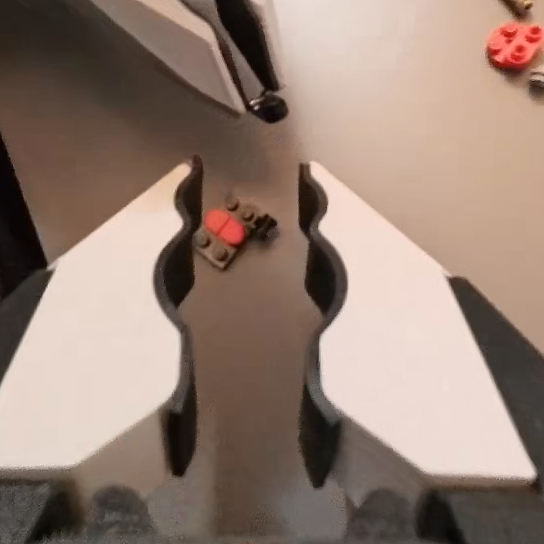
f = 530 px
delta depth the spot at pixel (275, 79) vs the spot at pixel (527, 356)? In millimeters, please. Around 72 millimetres
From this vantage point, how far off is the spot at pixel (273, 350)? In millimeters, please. Around 176 millimetres
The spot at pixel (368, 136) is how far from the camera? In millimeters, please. Around 183 millimetres
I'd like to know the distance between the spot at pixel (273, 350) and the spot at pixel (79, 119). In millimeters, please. Around 122 millimetres
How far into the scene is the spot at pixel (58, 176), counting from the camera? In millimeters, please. Around 205 millimetres
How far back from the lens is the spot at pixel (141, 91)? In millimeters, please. Around 205 millimetres
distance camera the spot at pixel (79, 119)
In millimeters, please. Around 208 millimetres
